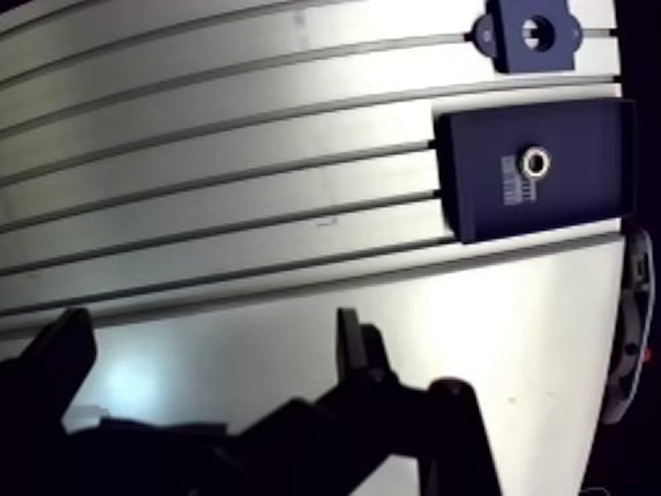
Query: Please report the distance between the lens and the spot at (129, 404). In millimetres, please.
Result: 545
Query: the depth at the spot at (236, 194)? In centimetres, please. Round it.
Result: 48
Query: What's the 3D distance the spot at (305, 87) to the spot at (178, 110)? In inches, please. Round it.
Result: 5
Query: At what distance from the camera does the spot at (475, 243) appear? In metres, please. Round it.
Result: 0.48
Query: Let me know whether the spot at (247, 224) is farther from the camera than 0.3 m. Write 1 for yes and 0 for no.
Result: 1
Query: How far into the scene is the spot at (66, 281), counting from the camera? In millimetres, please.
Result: 495
